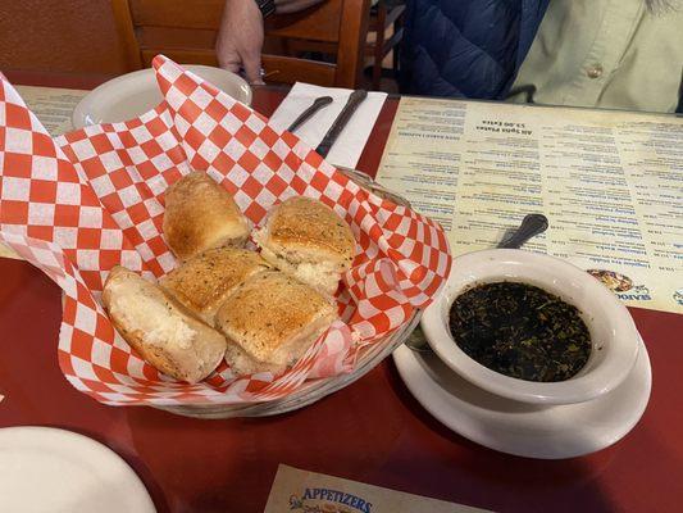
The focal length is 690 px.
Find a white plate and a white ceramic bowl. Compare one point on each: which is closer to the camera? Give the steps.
White plate: pixel (522, 416), depth ≈ 40.1 cm
White ceramic bowl: pixel (555, 282), depth ≈ 44.4 cm
Depths: 40.1 < 44.4
Answer: white plate
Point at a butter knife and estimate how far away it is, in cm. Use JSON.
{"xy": [341, 121], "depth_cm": 65.4}
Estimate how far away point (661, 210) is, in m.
0.570
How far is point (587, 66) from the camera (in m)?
0.711
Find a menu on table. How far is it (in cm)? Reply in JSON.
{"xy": [554, 180], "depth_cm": 60.6}
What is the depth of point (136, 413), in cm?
42.5
